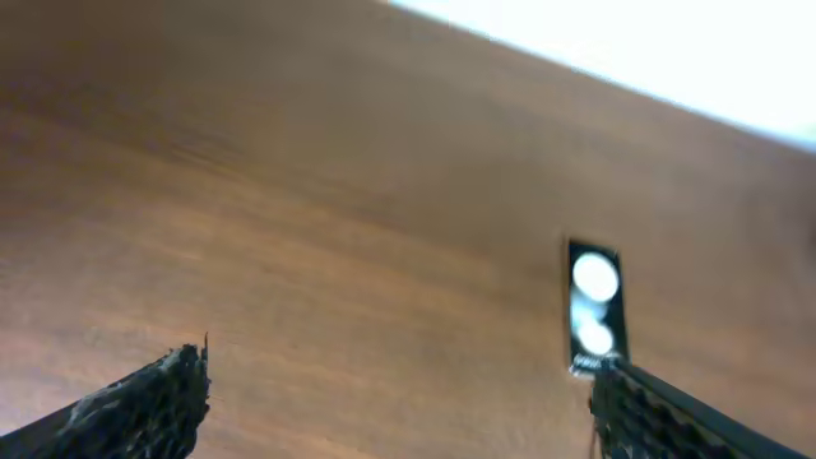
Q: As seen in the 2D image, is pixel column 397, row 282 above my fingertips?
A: Yes.
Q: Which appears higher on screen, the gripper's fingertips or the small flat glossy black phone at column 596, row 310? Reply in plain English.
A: In the picture, the small flat glossy black phone at column 596, row 310 appears higher than the gripper's fingertips.
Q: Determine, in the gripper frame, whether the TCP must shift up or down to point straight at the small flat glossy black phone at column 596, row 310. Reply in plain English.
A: To aim directly at the small flat glossy black phone at column 596, row 310, the end effector must shift, in its own frame, down.
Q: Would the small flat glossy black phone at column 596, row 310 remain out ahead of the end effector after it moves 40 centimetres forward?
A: No
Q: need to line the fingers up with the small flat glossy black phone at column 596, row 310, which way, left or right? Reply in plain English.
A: From the hand's current position, the small flat glossy black phone at column 596, row 310 is to the right.
